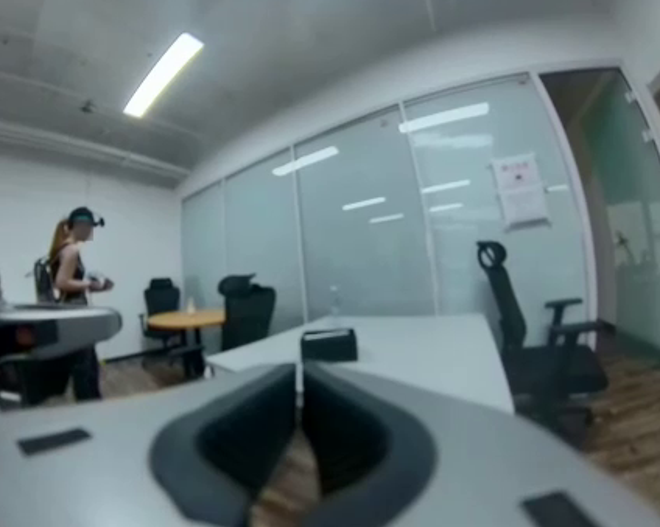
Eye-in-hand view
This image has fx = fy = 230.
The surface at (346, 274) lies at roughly 1.92 m from the camera.
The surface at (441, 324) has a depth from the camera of 1.15 m.
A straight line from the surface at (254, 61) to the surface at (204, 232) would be 2.26 m long.
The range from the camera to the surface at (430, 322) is 1.22 m.
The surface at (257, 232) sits 2.37 m from the camera.
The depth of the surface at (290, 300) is 2.17 m.
